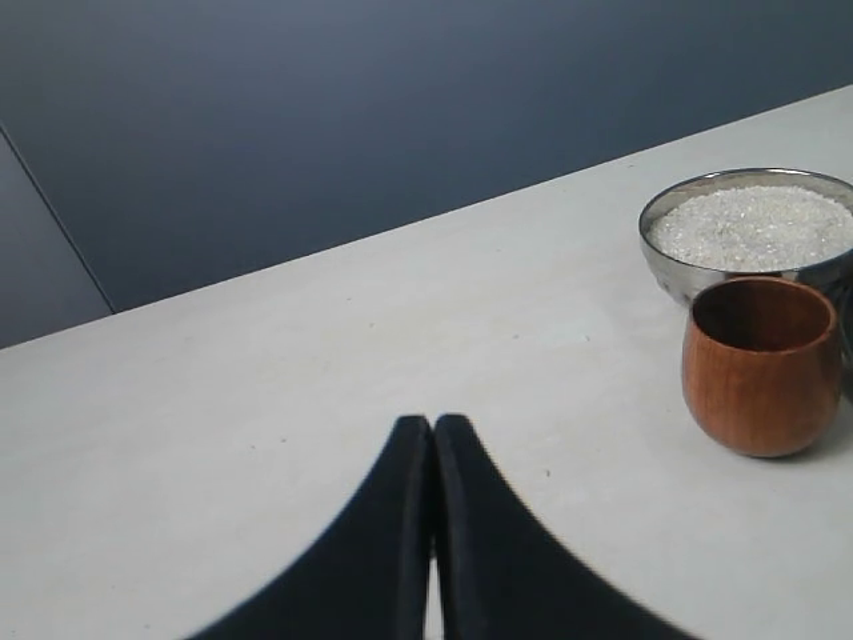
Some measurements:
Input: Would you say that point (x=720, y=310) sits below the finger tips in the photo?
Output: No.
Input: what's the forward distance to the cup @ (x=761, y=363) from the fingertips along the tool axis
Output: 0.174 m from the fingertips.
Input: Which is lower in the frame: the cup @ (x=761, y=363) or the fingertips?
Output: The fingertips are lower in the frame.
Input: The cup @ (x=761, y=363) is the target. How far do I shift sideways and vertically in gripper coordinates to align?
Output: Move the gripper 0.154 m to the right and 0.067 m down.
